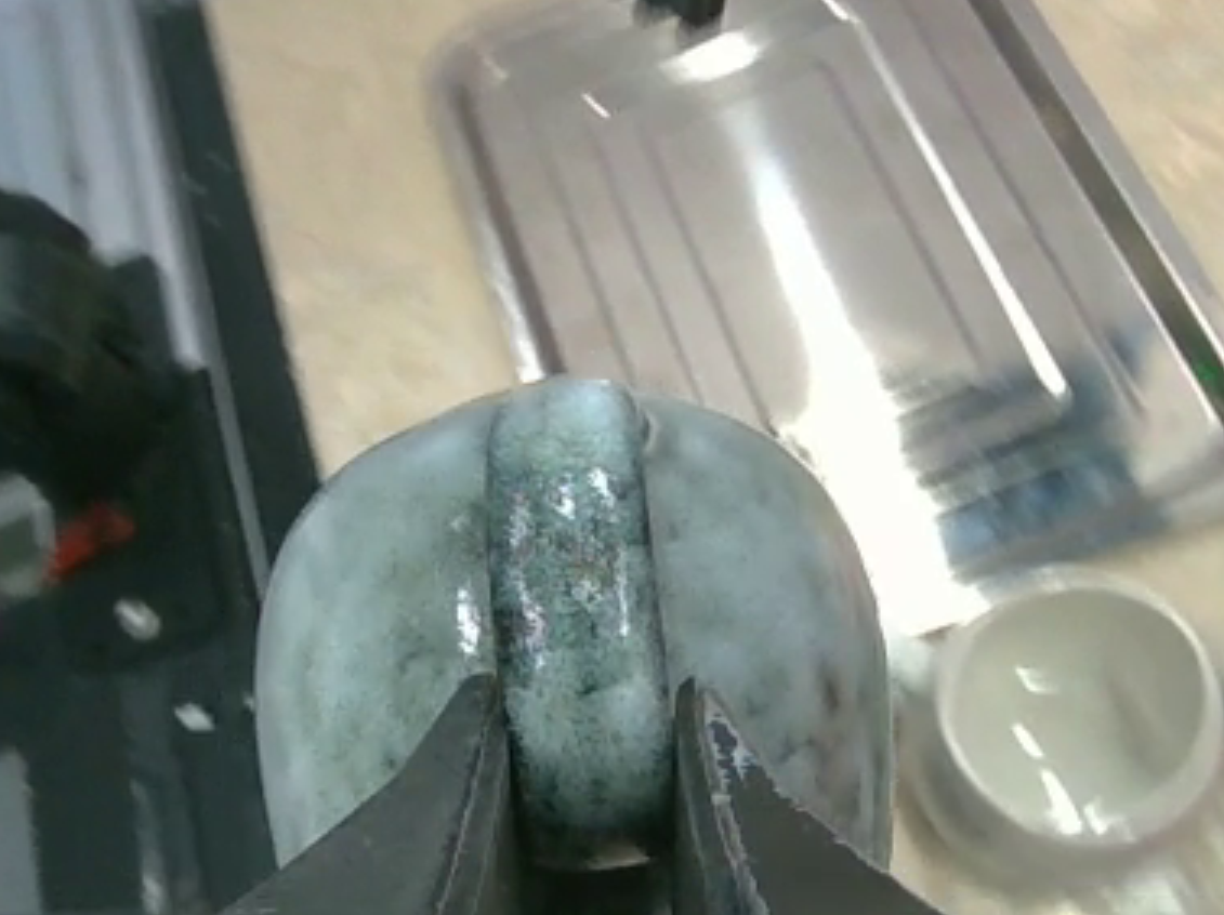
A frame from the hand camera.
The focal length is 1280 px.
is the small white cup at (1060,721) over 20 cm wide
Nope.
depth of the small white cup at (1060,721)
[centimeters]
44.0 cm.
